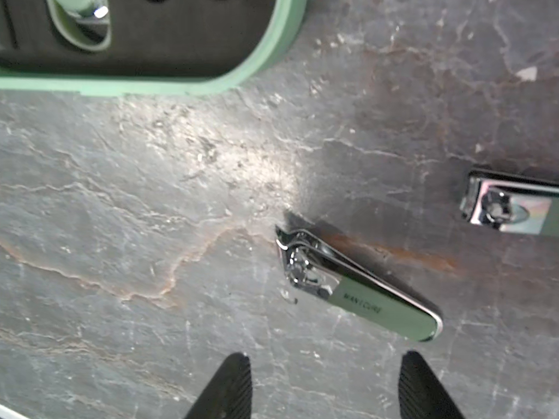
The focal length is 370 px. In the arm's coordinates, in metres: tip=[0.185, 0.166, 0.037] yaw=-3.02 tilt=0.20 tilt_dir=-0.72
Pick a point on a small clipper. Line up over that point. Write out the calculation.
Small clipper: at (322, 272)
Where the gripper would land: (340, 307)
Offset right in the picture ≈ -0.006 m
Offset up in the picture ≈ 0.013 m
Picture right, in the arm's axes = (cos(yaw), sin(yaw)) = (cos(-3.02), sin(-3.02)) = (-0.993, -0.121)
Picture up, in the arm's axes = (-sin(yaw), cos(yaw)) = (0.121, -0.993)
Move = offset right × picture right + offset up × picture up = -0.006 × (-0.993, -0.121) + 0.013 × (0.121, -0.993) = (0.008, -0.012) m
Goal = tip + move = (0.185, 0.166) + (0.008, -0.012) = (0.193, 0.154) m
Distance to move = √(0.008² + (-0.012)²) = 0.014 m
Lined up before moving (within 0.02 m)? 0.014 < 0.02, so yes
